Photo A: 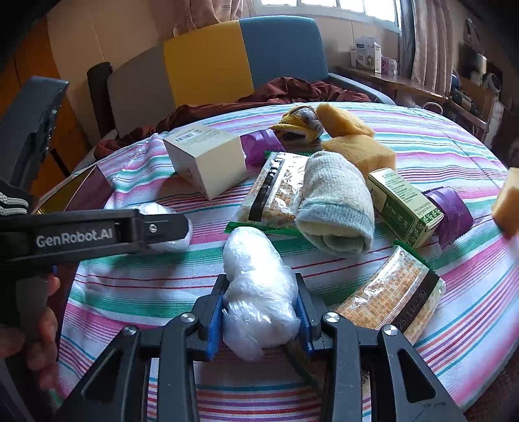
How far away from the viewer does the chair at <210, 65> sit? 651 mm.
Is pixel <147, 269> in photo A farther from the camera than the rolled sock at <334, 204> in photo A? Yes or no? Yes.
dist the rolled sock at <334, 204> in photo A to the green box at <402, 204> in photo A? 65 mm.
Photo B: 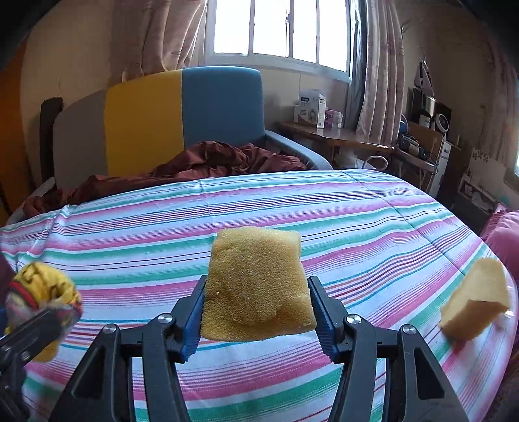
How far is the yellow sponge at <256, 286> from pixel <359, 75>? 1658 mm.
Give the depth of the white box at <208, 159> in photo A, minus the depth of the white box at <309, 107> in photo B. -807 mm.
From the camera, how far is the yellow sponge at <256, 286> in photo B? 95 mm.
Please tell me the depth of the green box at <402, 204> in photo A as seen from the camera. 121 mm.
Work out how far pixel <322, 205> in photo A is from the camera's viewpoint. 110 mm.
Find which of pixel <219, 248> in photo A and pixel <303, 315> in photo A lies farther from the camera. Pixel <219, 248> in photo A.
